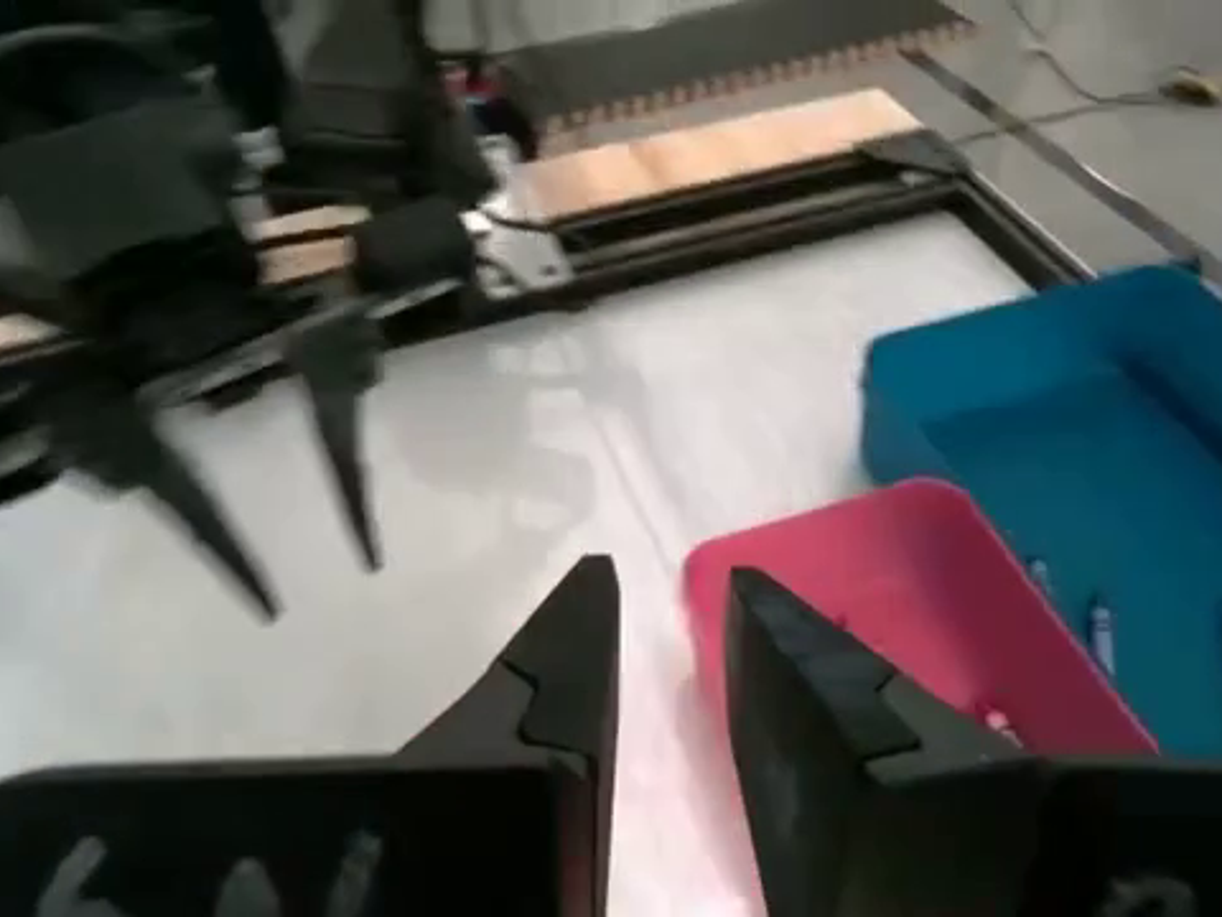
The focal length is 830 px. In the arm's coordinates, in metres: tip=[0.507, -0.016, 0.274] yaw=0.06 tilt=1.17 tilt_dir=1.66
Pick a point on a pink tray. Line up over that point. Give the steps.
Pink tray: pixel (889, 559)
Going straight down, the gripper lands: below the image
Offset right in the image ≈ 0.116 m
Offset up in the image ≈ 0.193 m
Image right, in the arm's axes = (cos(yaw), sin(yaw)) = (cos(0.06), sin(0.06)) = (0.998, 0.060)
Image up, in the arm's axes = (-sin(yaw), cos(yaw)) = (-0.060, 0.998)
Move = offset right · image right + offset up · image up = 0.116 · (0.998, 0.060) + 0.193 · (-0.060, 0.998) = (0.104, 0.200) m
Goal = tip + move = (0.507, -0.016) + (0.104, 0.200) = (0.611, 0.184) m
Distance to move = √(0.104² + 0.200²) = 0.225 m
Lined up to begin with (within 0.02 m)? 0.225 ≥ 0.02, so no
